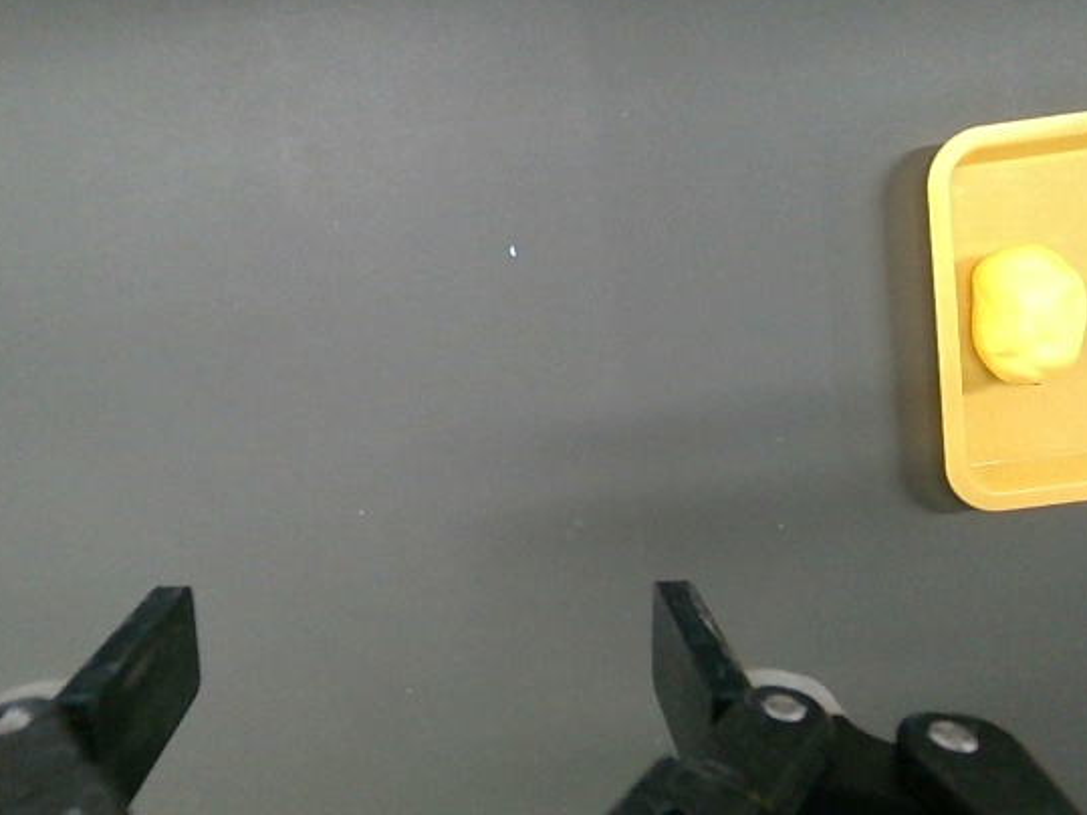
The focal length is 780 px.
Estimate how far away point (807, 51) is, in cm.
53.3
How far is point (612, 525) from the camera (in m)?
0.576
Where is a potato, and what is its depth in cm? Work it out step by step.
Pixel: (1031, 313)
Endpoints: (1029, 245), (1029, 384)
Span in the image = 384 − 245 = 139 px
Physical span ≈ 9.3 cm
Distance = focal length × physical span / span in the image = 780 × 9.3 / 139 = 52.2 cm
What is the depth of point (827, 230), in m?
0.547
